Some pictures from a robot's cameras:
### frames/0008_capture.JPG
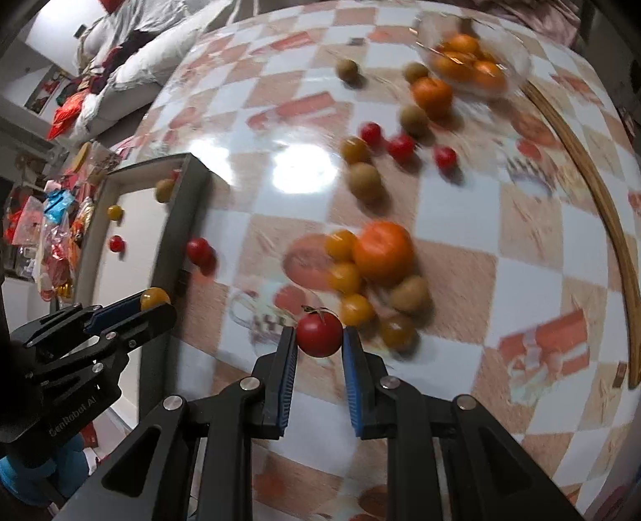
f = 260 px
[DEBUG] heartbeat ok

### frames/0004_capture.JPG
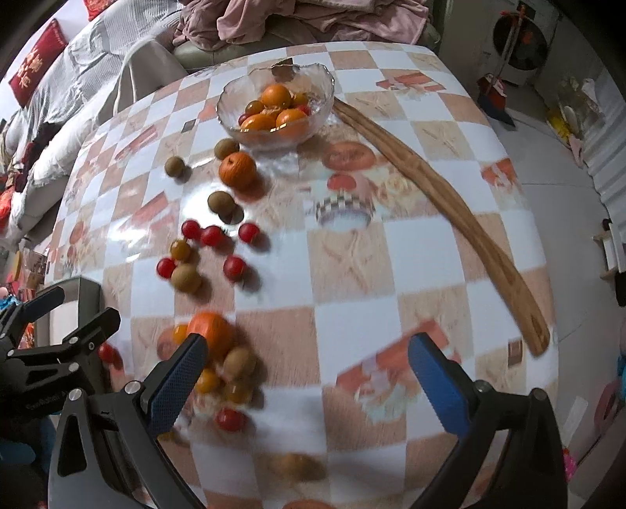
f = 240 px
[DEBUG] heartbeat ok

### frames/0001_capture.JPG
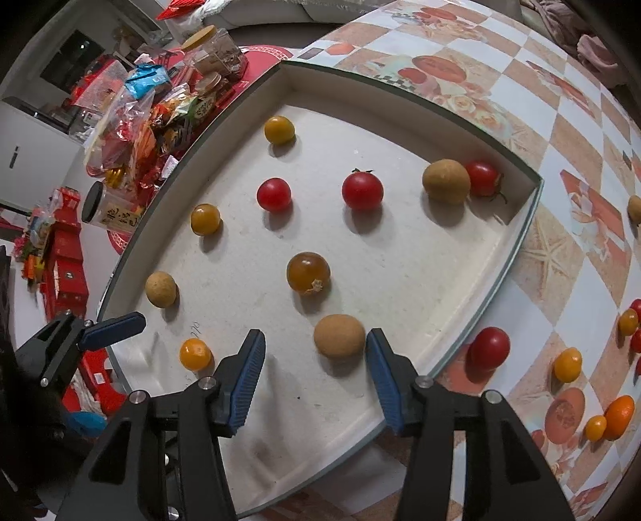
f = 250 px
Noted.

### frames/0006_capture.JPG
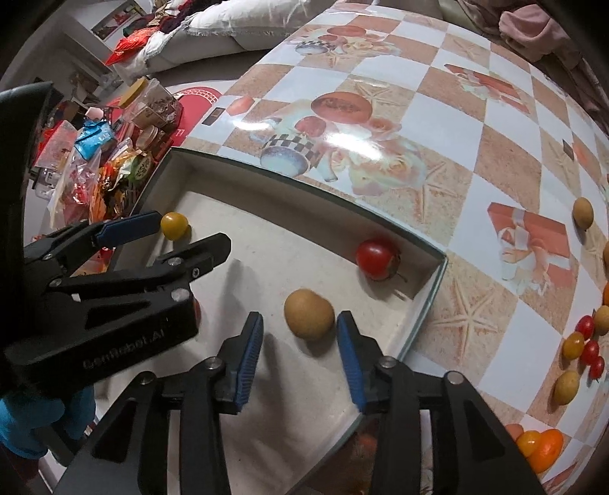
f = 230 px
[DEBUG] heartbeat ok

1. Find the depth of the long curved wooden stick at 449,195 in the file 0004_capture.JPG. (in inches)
Its depth is about 7.2in.
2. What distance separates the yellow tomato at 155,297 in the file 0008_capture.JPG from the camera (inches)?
Close to 5.6in.
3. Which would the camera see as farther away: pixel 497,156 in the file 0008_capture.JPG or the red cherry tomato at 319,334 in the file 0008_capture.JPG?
That would be pixel 497,156 in the file 0008_capture.JPG.
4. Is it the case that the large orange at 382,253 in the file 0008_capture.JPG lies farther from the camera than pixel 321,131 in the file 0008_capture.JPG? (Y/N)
N
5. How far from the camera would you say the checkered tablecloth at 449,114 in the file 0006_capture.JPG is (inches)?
It's roughly 5.3in from the lens.
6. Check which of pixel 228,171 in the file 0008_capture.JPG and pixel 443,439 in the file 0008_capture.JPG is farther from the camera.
Pixel 228,171 in the file 0008_capture.JPG sits farther back.
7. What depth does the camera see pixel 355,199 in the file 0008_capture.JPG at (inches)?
Somewhere near 7.5in.
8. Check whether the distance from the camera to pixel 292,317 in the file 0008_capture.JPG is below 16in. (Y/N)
Y
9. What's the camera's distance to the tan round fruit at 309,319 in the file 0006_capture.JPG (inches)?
4.3in, roughly.
